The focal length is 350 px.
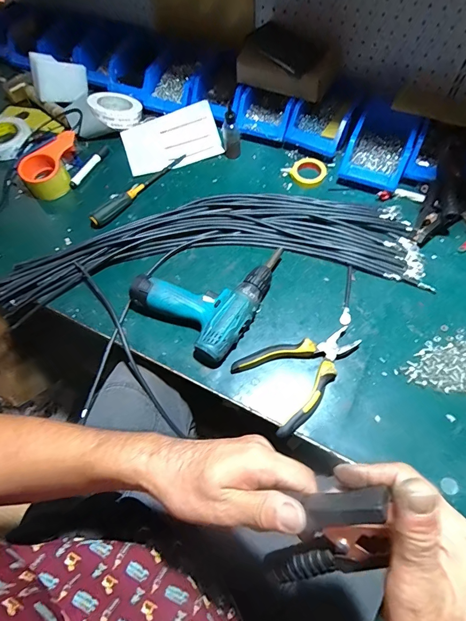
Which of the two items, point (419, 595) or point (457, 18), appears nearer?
point (419, 595)

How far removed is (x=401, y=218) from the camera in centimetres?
67.7

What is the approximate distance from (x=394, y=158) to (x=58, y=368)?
95.2cm

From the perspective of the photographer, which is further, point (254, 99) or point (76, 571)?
point (254, 99)

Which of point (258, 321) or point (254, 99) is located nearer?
point (258, 321)

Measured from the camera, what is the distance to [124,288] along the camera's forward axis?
0.638 meters

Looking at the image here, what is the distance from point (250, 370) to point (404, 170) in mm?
505

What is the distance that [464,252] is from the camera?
2.109 ft

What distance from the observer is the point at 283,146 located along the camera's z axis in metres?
0.791

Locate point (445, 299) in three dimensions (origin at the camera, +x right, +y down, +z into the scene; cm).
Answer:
(36.2, -2.0, 60.2)

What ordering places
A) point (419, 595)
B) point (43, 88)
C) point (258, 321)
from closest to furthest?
point (419, 595), point (258, 321), point (43, 88)

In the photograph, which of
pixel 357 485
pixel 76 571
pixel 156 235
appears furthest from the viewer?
pixel 156 235

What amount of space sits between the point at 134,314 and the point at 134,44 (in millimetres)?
743

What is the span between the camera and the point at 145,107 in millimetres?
846

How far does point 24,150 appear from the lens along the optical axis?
0.800 metres

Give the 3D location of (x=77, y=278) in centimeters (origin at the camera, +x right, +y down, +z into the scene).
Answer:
(-28.3, -5.8, 64.5)

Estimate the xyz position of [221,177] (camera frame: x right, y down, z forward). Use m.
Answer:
(-0.025, -0.290, 0.770)

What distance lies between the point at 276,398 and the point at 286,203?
387 mm

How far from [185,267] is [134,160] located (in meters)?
0.313

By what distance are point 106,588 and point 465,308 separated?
0.626 meters

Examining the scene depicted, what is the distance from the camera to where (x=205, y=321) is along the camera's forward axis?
0.560m

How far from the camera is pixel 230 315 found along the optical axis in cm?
55.1

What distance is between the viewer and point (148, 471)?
0.282 m
